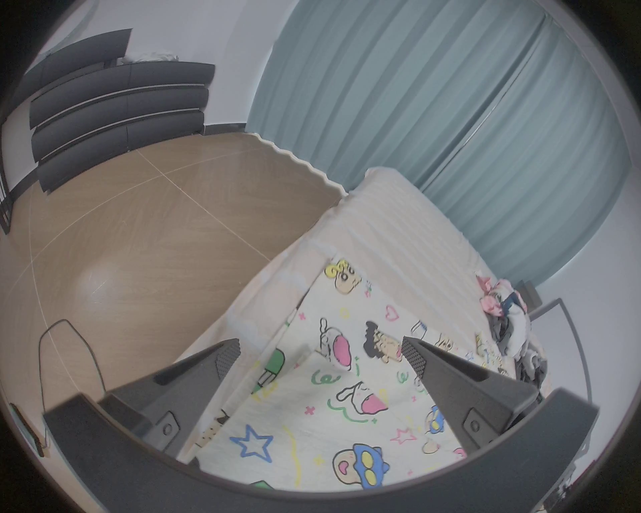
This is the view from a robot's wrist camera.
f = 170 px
**Question:** is the camera less than 40 mm away from pixel (212, 353)
Return a boolean.
**Answer:** False

**Question:** From the viewpoint of this shot, is pixel (280, 298) under 400 mm away? Return a boolean.
**Answer:** True

**Question:** Is pixel (247, 160) less than 600 mm out from the lens? Return a boolean.
**Answer:** False

**Question:** Along the viewing direction, how far away is pixel (204, 125)? Roughly is fine. Tell me briefly.
**Answer:** Along the camera's viewing axis, pixel (204, 125) is 1011 mm out.

**Question:** From where the camera stands, is pixel (318, 126) or pixel (451, 184) closer? Use a full sentence.
**Answer:** From the camera's viewpoint, the closer of pixel (318, 126) and pixel (451, 184) is pixel (451, 184).

**Question:** Are the camera and pixel (458, 346) less than 450 mm apart? Return a boolean.
**Answer:** True

**Question:** What's the 3D distance pixel (451, 184) to pixel (458, 346)? Roughly is fine. Tell me briefly.
**Answer:** From pixel (451, 184) to pixel (458, 346) it is 1285 mm.

